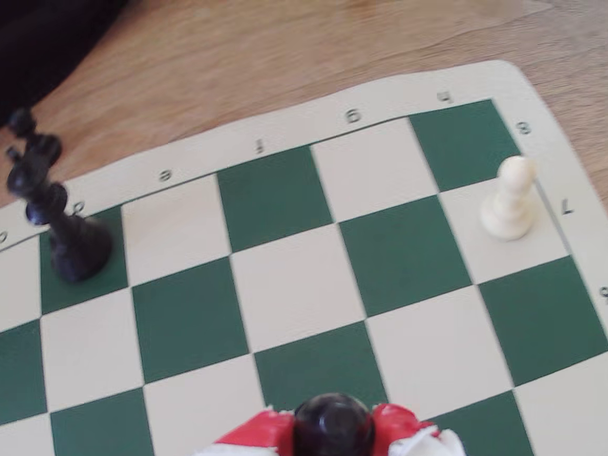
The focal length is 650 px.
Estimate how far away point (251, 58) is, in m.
0.263
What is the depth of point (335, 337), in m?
0.203
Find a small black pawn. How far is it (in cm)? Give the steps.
Pixel: (333, 430)
Opposite edges: (294, 444), (372, 448)
Apparent span = sqrt((372 - 294)^2 + (448 - 444)^2) = 78 px
Real span: about 1.4 cm
Distance from the camera = focal length * real span / apparent span = 650 * 1.4 / 78 = 11.7 cm
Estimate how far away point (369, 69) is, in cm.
25.2
